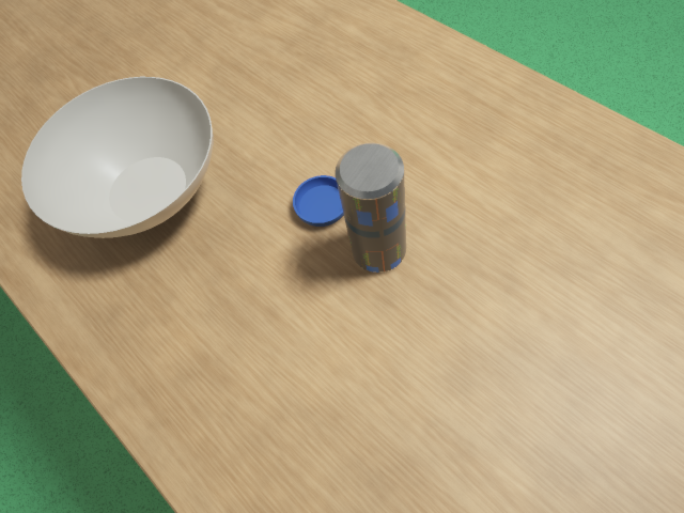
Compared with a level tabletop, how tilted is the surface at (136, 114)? 52 deg
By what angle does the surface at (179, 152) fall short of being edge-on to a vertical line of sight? 48 deg
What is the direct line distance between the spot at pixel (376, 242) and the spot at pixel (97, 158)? 34.2 centimeters
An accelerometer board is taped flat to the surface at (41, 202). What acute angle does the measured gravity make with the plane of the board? 24 deg
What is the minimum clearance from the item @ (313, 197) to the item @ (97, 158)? 8.8 centimeters
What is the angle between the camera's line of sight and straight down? 28 deg
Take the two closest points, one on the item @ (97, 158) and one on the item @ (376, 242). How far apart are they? 14.3 centimeters
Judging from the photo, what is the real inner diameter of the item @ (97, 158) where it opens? 19.0 centimeters
